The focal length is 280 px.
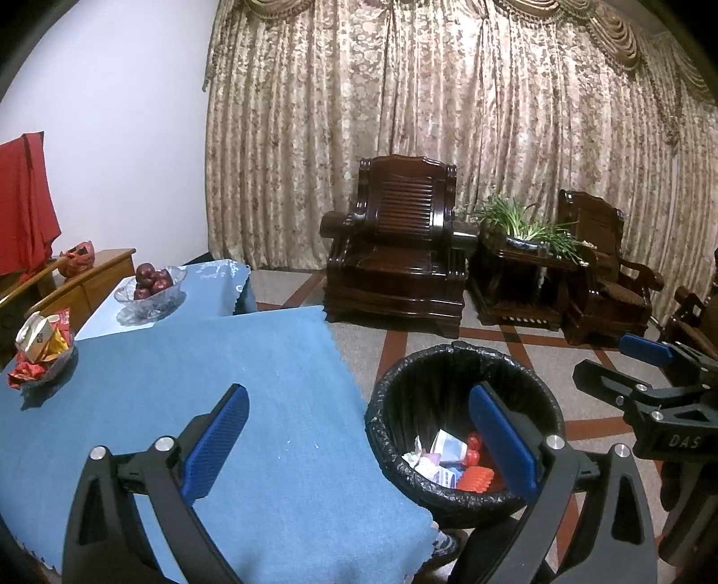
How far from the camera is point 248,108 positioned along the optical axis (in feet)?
5.923

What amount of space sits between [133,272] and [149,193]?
0.827 meters

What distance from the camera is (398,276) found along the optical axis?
142.9 cm

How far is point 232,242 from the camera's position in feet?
7.839

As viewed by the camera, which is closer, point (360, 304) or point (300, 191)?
point (360, 304)

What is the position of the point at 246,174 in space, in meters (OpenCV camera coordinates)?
(-0.997, -1.162, 2.082)

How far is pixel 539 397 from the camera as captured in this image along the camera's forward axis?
413mm

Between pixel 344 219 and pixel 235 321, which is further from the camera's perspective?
pixel 344 219

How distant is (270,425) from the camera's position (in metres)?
0.393

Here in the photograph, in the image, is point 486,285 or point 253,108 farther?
point 253,108

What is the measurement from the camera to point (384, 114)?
1673 millimetres

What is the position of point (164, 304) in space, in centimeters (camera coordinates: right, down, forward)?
(-58.4, -0.5, 67.8)

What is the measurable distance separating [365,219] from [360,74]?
3.975 feet

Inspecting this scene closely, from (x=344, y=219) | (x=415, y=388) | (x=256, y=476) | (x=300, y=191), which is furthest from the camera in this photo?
(x=300, y=191)

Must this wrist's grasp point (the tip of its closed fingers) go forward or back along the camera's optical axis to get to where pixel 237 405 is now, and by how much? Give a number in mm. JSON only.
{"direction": "back", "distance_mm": 30}

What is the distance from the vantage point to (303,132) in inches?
74.86

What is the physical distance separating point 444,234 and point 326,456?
149.0 centimetres

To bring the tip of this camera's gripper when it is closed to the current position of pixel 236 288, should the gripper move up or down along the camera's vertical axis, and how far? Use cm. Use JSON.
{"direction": "up", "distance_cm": 10.7}

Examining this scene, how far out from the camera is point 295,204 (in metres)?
2.181

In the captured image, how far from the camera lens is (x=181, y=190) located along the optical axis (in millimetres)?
1891

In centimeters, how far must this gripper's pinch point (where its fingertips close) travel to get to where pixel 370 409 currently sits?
29.8

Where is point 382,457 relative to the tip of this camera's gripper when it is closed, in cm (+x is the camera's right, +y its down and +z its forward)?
(3.2, 17.0, 20.0)

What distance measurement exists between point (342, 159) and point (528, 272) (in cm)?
163.6

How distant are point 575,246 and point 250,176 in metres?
2.591

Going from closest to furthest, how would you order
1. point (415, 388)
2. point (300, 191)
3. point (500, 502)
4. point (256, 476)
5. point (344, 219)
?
point (500, 502) → point (256, 476) → point (415, 388) → point (344, 219) → point (300, 191)

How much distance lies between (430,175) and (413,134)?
356mm

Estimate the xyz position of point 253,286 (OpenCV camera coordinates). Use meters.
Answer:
(-0.842, -0.156, 2.076)
